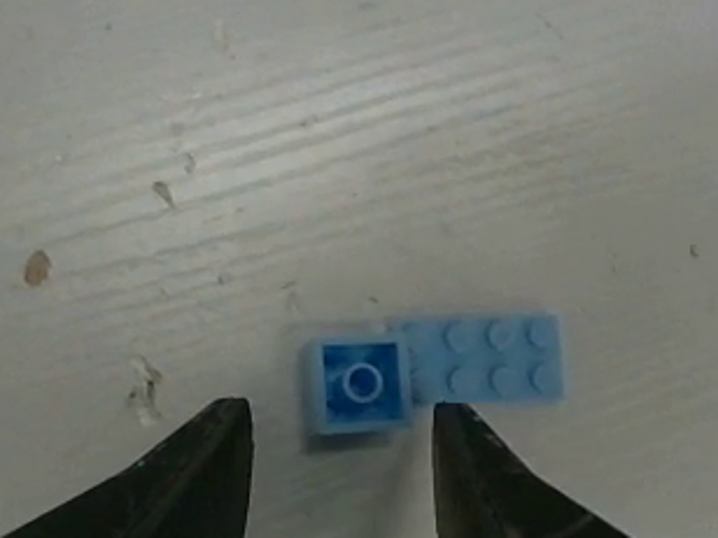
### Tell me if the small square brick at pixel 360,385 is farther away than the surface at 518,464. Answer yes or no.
yes

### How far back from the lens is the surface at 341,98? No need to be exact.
17 cm

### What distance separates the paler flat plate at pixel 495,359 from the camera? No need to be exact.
17 cm

